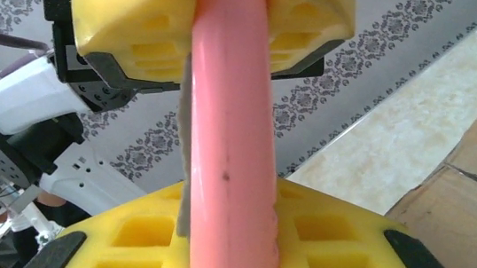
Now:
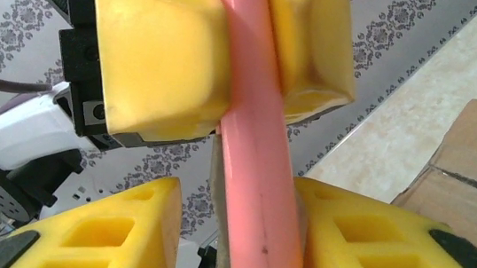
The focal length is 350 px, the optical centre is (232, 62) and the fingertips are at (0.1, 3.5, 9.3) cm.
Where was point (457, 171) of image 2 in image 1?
[475, 172]
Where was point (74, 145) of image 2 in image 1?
[70, 109]
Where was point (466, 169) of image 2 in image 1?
out of view
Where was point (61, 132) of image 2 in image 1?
[56, 94]
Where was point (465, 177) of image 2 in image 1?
out of view
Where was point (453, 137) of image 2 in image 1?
[473, 136]
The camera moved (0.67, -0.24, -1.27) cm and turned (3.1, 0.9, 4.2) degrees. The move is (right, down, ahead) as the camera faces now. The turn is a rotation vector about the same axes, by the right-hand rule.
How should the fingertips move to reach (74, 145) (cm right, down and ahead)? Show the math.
Same point in image 1: (70, 109)
Lens distortion: small
Without the rotation = (70, 109) rotated by (-3.1, -0.9, -4.2) degrees = (66, 141)
Parallax in x = 66 - 74 = -8 px, too small to triangulate
Depth by eye ≈ 30.6 cm
Right of the camera ≈ -13.9 cm
Down from the camera ≈ 7.4 cm
Offset = (right, down, depth) - fingertips = (-13.9, 7.4, 30.6) - (0.1, 3.5, 9.3) = (-14.0, 3.9, 21.3) cm
Between the fingers? no
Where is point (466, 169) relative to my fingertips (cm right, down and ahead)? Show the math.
Same point in image 1: out of view, so can't triangulate
Depth by eye ≈ 23.3 cm
Right of the camera ≈ 15.8 cm
Down from the camera ≈ 7.3 cm
Offset = (right, down, depth) - fingertips = (15.8, 7.3, 23.3) - (0.1, 3.5, 9.3) = (15.7, 3.8, 14.0) cm
Between the fingers? no
